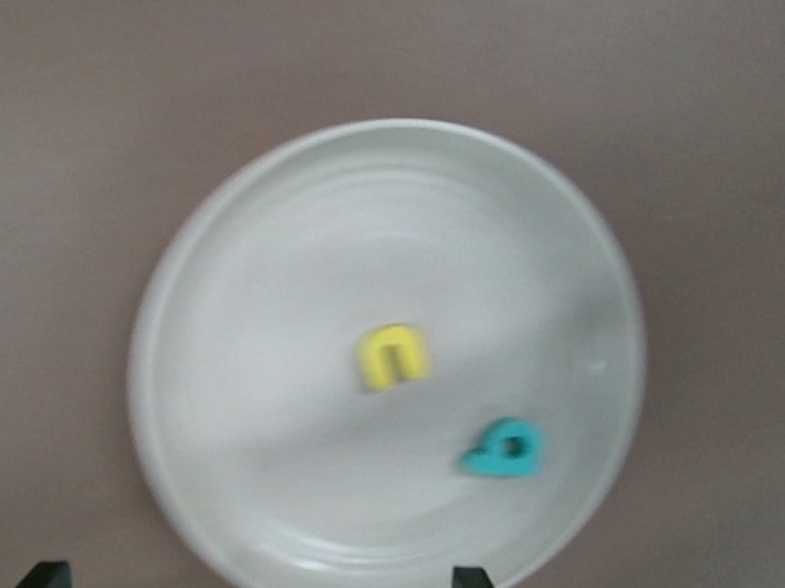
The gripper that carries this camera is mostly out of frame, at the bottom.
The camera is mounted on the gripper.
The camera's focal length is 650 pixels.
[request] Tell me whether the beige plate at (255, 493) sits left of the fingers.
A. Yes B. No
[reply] A
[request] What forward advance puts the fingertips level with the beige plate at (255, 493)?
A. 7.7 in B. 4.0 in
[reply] B
